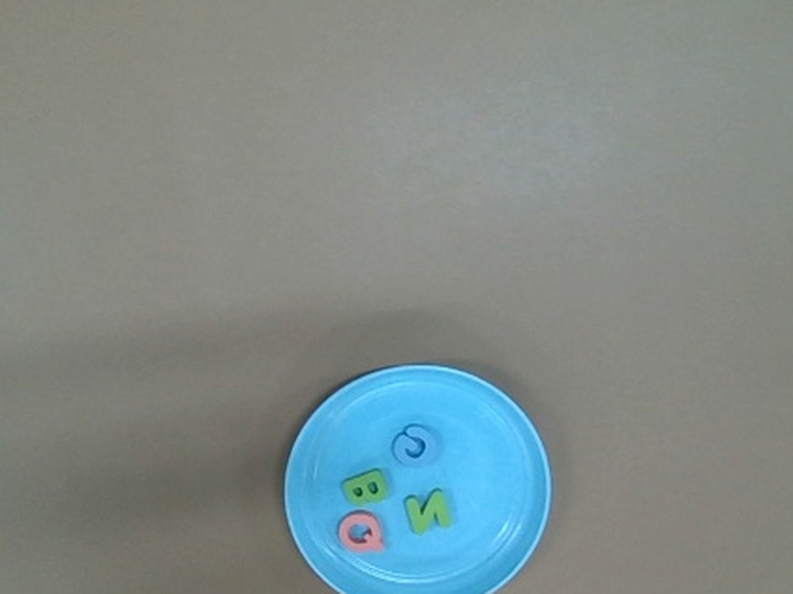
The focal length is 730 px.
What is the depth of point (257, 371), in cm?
54.2
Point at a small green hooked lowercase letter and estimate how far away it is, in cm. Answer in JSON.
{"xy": [432, 510], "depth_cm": 55.6}
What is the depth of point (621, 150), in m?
0.51
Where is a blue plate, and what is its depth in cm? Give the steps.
Position in the image: (417, 476)
Opposite edges: (285, 490), (550, 490)
Apparent span = 550 − 285 = 265 px
Physical span ≈ 19.7 cm
Depth = focal length × physical span ÷ apparent span = 730 × 19.7 ÷ 265 = 54.3 cm
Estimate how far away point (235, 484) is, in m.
0.56
